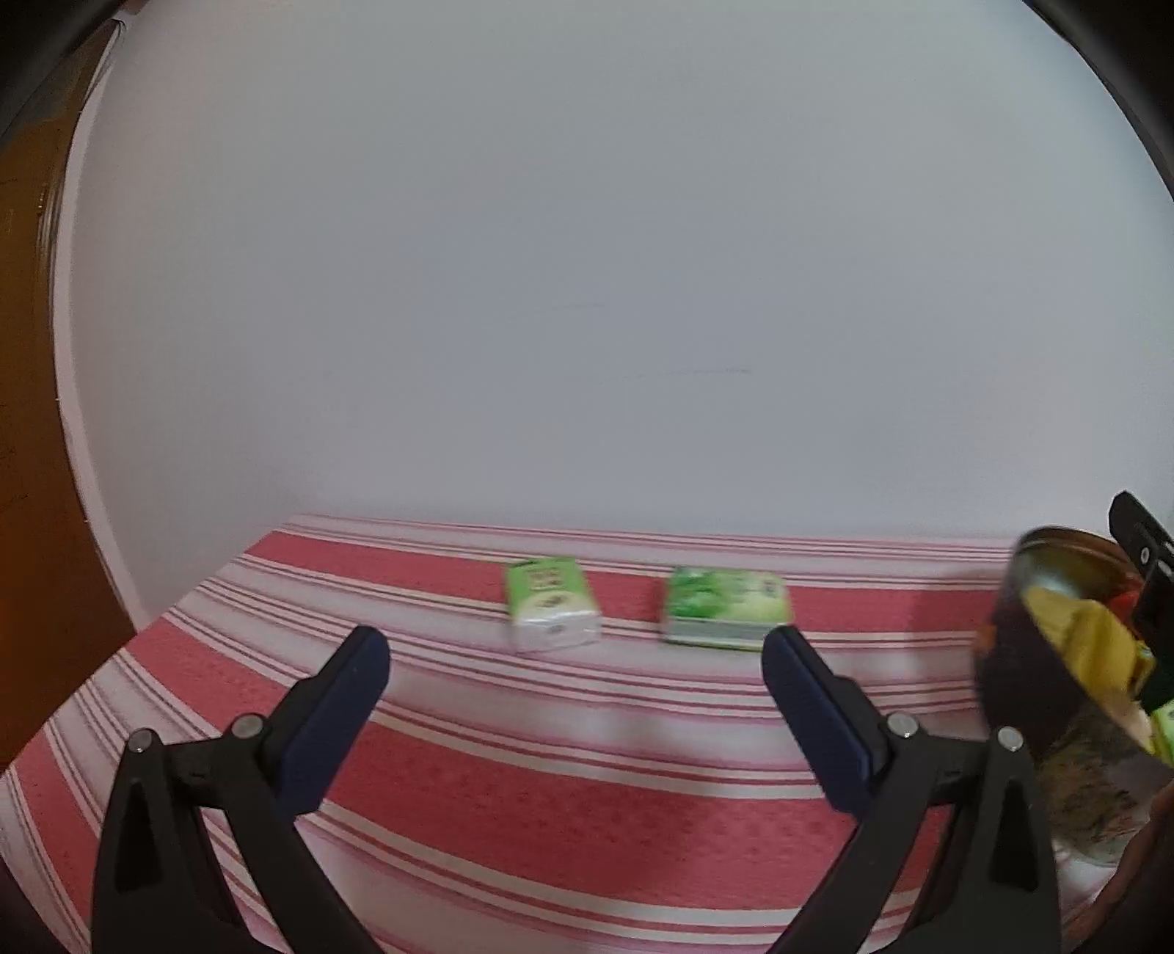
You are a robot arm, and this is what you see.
To pick up the tissue packs seen at (552, 604), how wide is it across? I need it in centimeters. Answer in a sentence. I'd say 5 cm.
